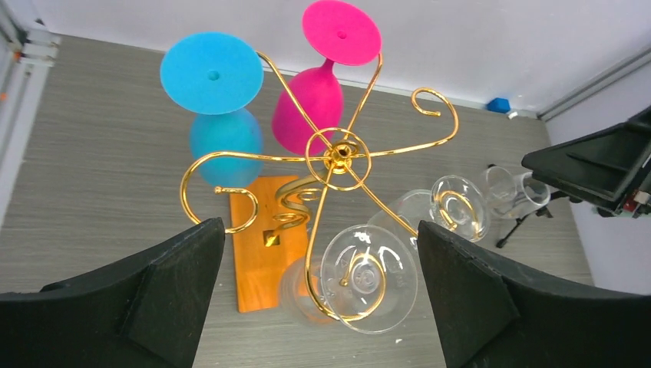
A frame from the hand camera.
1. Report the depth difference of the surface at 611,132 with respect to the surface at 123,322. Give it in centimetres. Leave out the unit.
19.9
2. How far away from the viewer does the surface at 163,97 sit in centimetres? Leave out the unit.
58.1
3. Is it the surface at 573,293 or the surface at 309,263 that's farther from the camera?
surface at 309,263
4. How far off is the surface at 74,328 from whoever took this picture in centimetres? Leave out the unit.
6.1
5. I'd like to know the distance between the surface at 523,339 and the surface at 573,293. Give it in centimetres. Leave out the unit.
1.4
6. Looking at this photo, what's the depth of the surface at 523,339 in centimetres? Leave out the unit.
7.0
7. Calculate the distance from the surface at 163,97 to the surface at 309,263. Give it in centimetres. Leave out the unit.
50.3
